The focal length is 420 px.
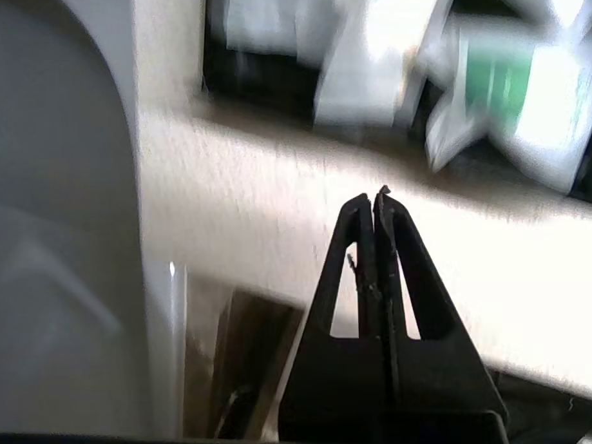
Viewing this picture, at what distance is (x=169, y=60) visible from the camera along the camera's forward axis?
0.842ft

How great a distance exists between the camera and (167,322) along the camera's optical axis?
0.700 m

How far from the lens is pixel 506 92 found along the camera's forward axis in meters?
0.169

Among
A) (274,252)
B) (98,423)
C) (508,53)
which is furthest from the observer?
(98,423)

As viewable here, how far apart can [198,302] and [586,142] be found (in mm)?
602

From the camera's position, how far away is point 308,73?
8.64 inches

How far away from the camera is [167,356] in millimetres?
748

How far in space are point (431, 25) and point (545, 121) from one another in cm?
6.6

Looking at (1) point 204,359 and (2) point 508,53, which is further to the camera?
(1) point 204,359

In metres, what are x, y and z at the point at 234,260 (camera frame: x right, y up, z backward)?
(-0.045, -0.029, -0.326)

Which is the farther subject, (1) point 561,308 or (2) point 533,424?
(2) point 533,424

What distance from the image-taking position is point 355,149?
0.256 m

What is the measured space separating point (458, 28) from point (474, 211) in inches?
4.48

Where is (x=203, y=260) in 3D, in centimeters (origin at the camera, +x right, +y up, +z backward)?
(-7.0, -3.0, -33.4)

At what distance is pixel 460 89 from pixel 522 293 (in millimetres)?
171

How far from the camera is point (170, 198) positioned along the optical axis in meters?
0.310

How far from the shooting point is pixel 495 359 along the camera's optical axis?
313mm

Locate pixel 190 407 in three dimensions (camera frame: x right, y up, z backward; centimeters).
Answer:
(-20.2, -35.7, -83.5)

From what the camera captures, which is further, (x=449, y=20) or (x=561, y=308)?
(x=561, y=308)

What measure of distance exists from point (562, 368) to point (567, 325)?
0.146 feet

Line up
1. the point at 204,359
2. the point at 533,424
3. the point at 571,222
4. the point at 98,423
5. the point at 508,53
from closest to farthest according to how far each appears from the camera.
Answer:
the point at 508,53, the point at 571,222, the point at 533,424, the point at 204,359, the point at 98,423

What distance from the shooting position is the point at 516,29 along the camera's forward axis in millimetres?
173

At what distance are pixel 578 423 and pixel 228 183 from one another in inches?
14.93
